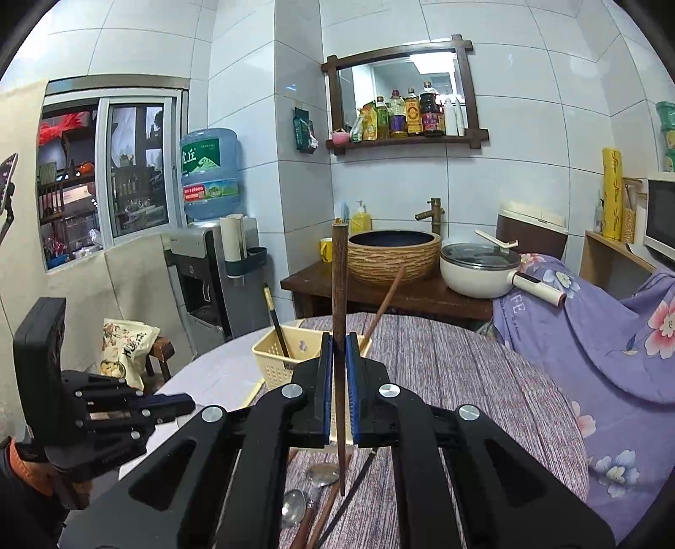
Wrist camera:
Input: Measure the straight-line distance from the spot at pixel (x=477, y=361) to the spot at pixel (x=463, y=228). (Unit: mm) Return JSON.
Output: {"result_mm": 766}
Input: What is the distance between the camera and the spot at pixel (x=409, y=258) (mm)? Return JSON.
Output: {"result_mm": 820}
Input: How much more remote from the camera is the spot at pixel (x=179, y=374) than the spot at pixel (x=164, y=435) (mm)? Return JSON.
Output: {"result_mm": 164}
